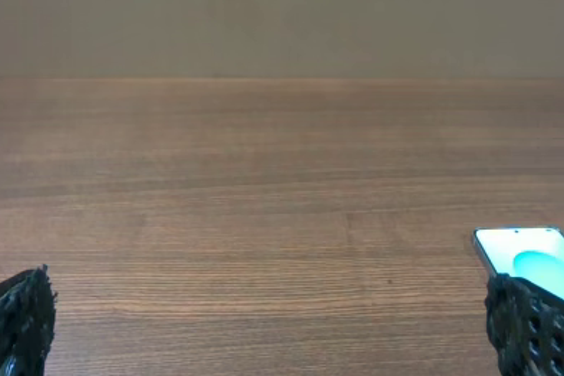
How much approach distance remains between the fingertips and the phone at 530,253? The phone at 530,253 lies ahead of the gripper tips, along the gripper axis, by 197 millimetres.
To center the gripper on the phone at 530,253, go left or right? Measured against the claw, the phone at 530,253 lies right.
